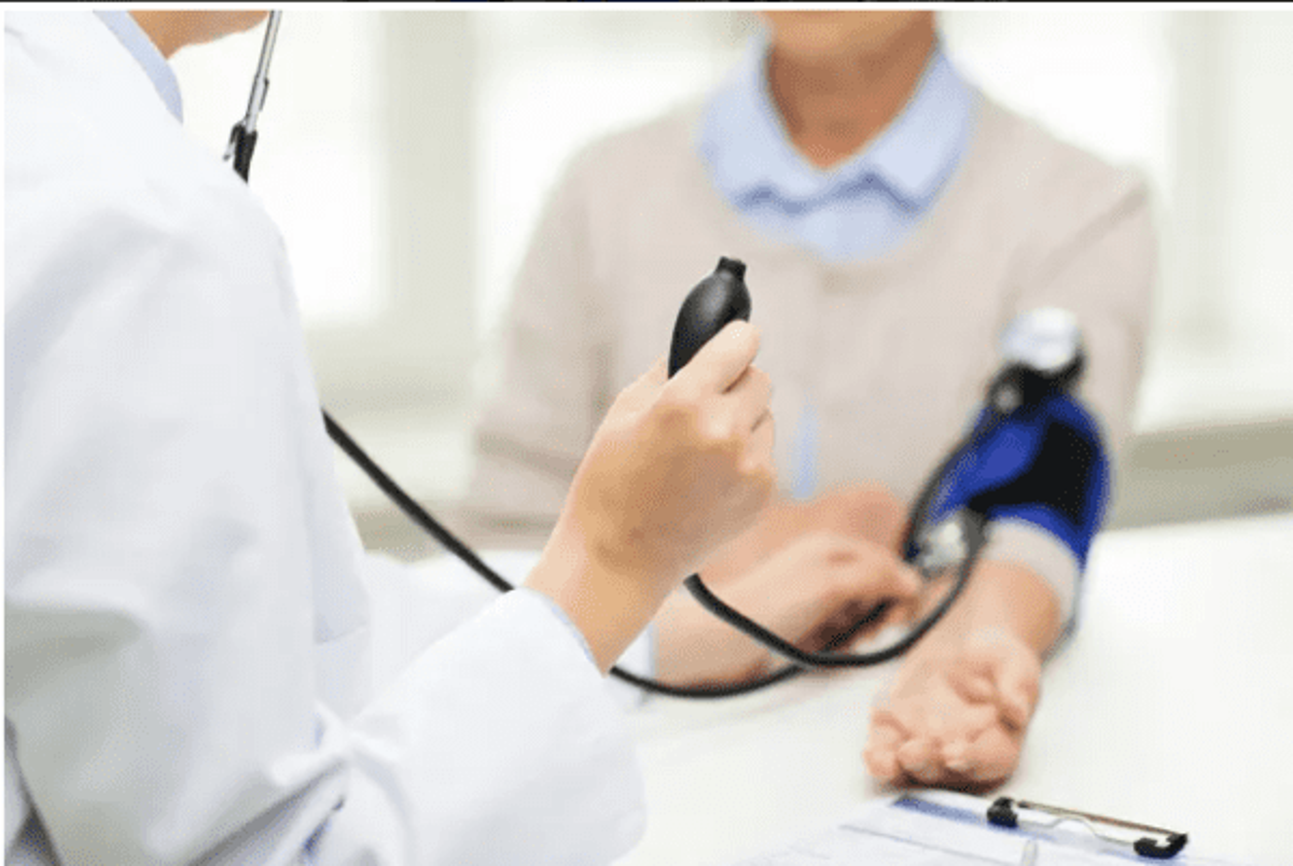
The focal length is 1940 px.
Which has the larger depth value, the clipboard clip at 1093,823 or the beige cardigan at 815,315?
the beige cardigan

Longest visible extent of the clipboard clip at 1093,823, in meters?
0.102 meters

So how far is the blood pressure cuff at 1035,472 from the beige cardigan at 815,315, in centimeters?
22.7 centimeters

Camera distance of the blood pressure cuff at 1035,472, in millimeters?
1354 millimeters

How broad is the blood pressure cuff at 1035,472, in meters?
0.118 meters

